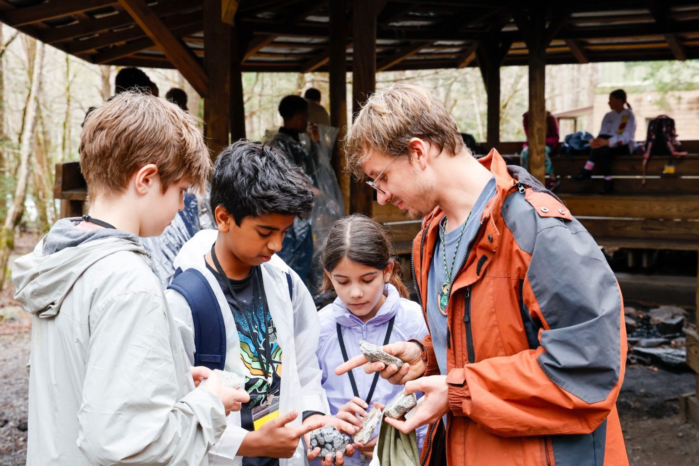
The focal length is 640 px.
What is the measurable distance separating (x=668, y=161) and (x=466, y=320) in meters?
9.09

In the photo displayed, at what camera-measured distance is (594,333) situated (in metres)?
1.60

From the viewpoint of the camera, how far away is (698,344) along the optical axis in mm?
5512

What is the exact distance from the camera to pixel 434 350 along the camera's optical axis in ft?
6.86

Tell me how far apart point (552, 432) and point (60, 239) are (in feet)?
4.37

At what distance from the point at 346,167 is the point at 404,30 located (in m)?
7.30

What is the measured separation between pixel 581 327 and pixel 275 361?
1129 mm

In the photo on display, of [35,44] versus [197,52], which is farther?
[35,44]

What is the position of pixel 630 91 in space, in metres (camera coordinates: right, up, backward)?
(11.36, 5.73, -25.86)

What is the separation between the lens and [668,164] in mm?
9602

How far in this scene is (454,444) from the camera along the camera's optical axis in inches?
73.9

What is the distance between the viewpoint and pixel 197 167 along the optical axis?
5.78ft

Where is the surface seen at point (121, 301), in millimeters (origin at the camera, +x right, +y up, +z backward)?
(-516, -155, -1450)

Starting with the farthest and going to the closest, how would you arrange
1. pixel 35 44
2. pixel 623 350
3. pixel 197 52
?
pixel 35 44 → pixel 197 52 → pixel 623 350

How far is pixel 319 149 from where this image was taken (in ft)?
21.5

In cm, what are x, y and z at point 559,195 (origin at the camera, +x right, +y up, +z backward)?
(312, 56, -949)

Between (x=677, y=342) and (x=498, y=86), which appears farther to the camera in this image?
(x=498, y=86)

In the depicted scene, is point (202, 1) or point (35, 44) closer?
point (202, 1)

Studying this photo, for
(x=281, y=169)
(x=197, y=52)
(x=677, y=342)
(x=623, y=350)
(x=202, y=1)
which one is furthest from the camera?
(x=197, y=52)

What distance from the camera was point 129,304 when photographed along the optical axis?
4.78 feet

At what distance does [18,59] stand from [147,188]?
57.7 feet

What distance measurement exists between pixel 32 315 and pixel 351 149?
1.07m

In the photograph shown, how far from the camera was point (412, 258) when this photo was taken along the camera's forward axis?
2.22m
